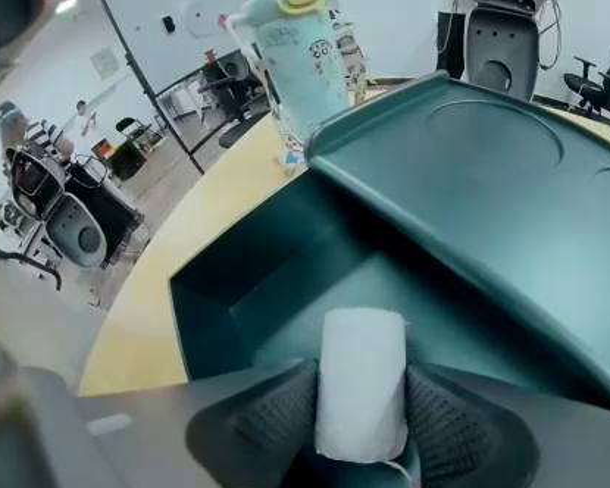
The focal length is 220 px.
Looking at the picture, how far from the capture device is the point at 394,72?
1.98 m

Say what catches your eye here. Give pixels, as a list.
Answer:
- lid (537, 221)

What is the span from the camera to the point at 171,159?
270.6 centimetres

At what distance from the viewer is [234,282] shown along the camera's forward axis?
153mm

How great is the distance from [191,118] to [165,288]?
459.0 cm

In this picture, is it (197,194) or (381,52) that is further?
(381,52)

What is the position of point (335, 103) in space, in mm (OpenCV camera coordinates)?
(24, -133, 191)

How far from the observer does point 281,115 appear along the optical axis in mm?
209

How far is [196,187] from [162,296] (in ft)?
0.51

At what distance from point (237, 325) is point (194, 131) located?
370.6 cm

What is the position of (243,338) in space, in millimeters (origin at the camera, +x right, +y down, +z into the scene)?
(-45, 65, 150)

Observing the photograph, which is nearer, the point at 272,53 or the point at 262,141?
the point at 272,53

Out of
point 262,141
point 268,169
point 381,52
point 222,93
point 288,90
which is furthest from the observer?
point 381,52

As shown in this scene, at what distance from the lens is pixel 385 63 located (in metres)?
1.96

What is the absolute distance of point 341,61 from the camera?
0.18 meters

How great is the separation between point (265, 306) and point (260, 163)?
0.19 metres

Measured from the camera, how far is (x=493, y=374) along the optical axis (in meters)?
0.08

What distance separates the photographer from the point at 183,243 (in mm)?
246
